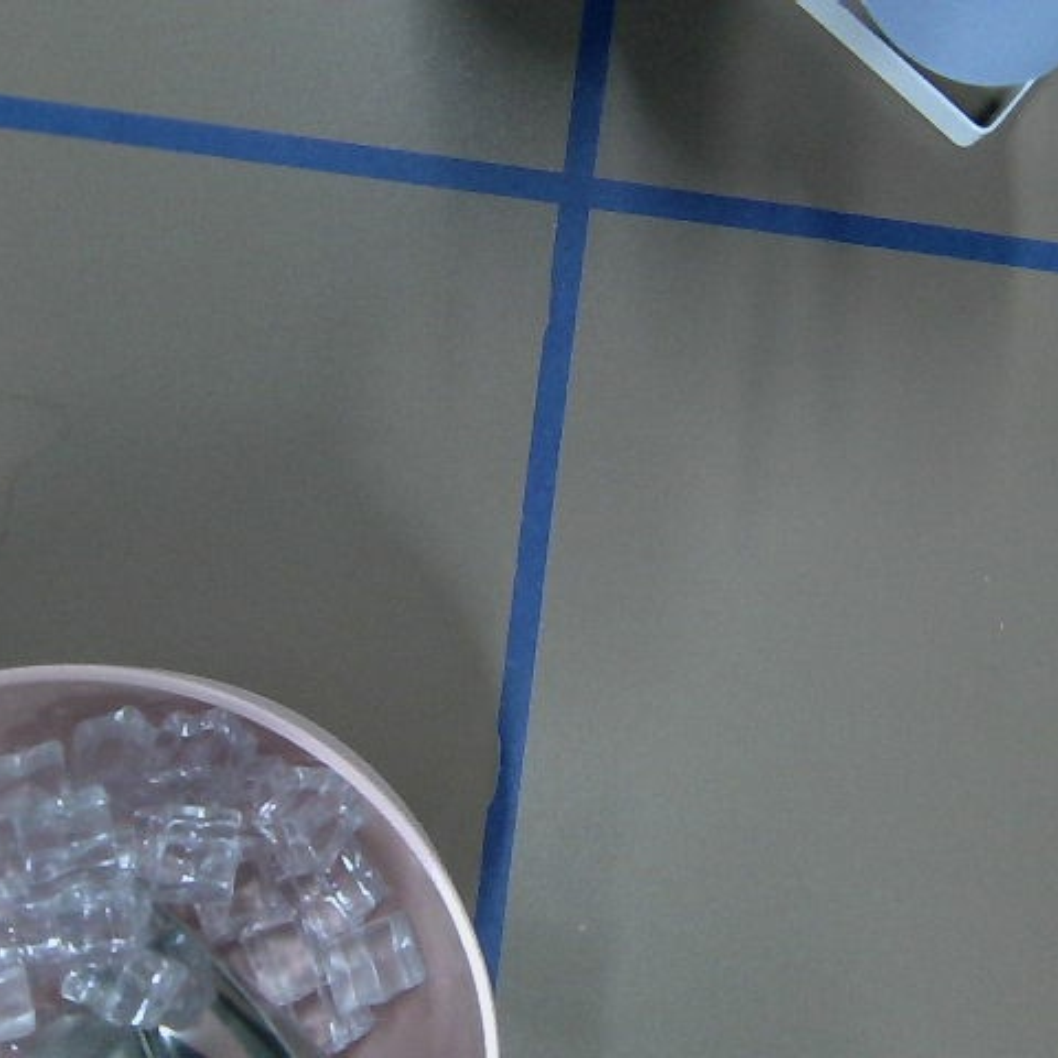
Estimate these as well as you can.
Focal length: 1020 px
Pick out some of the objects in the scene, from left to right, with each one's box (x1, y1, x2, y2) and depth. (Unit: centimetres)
- clear plastic cube: [62, 950, 190, 1029], 29.5 cm
- clear plastic cube: [71, 705, 165, 811], 29.4 cm
- clear plastic cube: [134, 805, 242, 904], 29.8 cm
- clear plastic cube: [159, 708, 258, 771], 29.6 cm
- clear plastic cube: [238, 919, 324, 1005], 30.7 cm
- clear plastic cube: [289, 840, 388, 941], 30.7 cm
- clear plastic cube: [291, 987, 375, 1054], 31.1 cm
- clear plastic cube: [322, 913, 425, 1010], 30.9 cm

